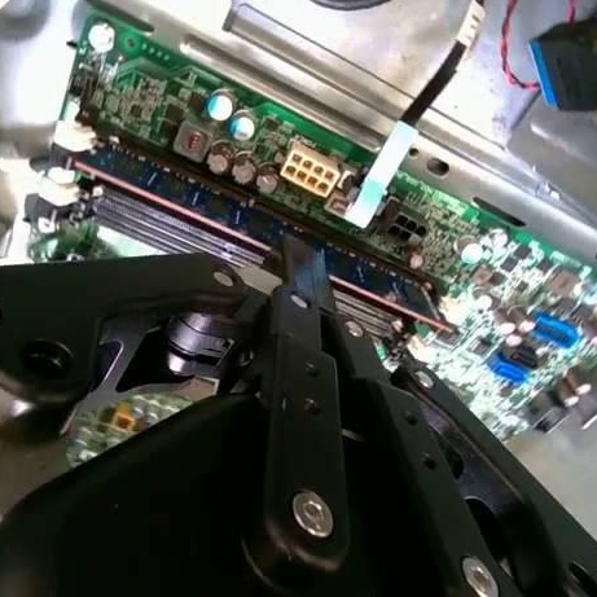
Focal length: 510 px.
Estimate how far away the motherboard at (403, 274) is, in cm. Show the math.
Real span ≈ 24.4 cm
Endpoints: (66, 96), (589, 372)
Apparent span = √((589 - 66)² + (372 - 96)²) = 591 px
Distance = focal length × real span / apparent span = 510 × 24.4 / 591 = 21.1 cm
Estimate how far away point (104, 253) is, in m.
0.204
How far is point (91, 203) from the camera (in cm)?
18.6
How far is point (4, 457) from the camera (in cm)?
6.4
